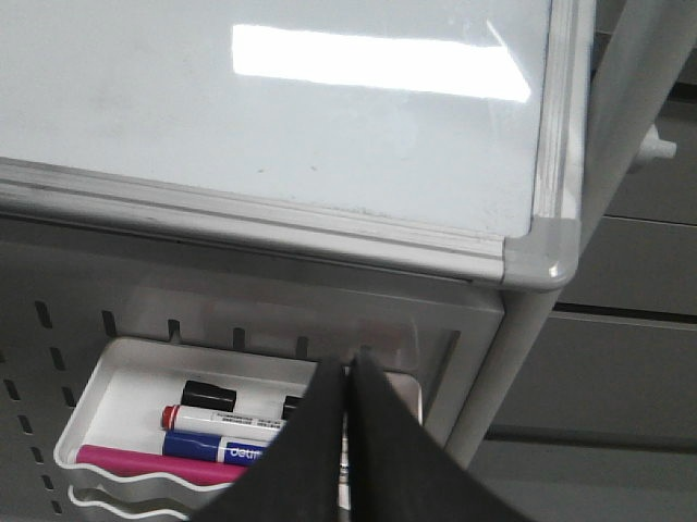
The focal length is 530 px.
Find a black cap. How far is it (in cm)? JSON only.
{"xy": [209, 395], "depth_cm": 33.3}
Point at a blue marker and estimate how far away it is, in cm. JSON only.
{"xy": [212, 446], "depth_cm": 30.6}
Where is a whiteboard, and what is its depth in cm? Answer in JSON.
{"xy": [241, 143], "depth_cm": 22.8}
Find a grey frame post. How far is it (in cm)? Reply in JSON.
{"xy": [523, 348], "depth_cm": 30.9}
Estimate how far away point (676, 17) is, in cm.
19.0
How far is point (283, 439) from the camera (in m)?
0.08
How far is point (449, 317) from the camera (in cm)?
30.7
